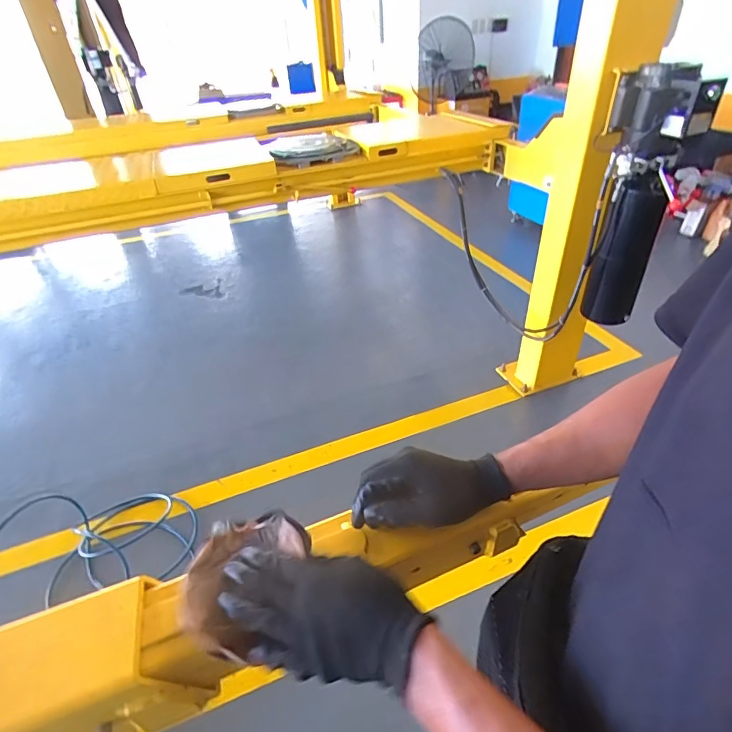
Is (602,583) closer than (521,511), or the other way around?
(602,583)

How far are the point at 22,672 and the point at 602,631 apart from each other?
18.90 inches

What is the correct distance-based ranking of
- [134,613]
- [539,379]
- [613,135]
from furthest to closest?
[539,379] → [613,135] → [134,613]

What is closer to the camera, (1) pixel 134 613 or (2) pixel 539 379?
(1) pixel 134 613

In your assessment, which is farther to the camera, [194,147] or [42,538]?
[194,147]

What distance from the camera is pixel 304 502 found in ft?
5.984

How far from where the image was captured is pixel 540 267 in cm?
197.4

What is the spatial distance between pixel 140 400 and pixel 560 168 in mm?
2223

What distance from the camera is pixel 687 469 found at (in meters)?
0.267

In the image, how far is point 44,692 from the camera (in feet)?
1.240

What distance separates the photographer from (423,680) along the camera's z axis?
0.342 m

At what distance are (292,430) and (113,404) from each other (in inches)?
35.24

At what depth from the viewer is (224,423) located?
7.535 ft

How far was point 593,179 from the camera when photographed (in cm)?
157.2

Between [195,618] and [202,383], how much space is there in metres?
2.163

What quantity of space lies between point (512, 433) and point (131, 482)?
1.666 m

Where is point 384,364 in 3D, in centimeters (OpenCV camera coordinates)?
(10.2, -1.0, 241.1)

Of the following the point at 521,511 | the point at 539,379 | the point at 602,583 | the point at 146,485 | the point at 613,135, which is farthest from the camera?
the point at 539,379

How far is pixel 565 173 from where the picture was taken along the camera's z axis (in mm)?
1809

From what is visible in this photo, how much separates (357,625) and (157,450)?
196.8cm

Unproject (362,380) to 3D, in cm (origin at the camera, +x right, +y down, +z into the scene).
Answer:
(-1.8, 7.5, 236.3)

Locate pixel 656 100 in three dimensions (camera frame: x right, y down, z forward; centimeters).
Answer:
(87.4, -79.9, 130.3)

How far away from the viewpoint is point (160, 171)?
76.76 inches
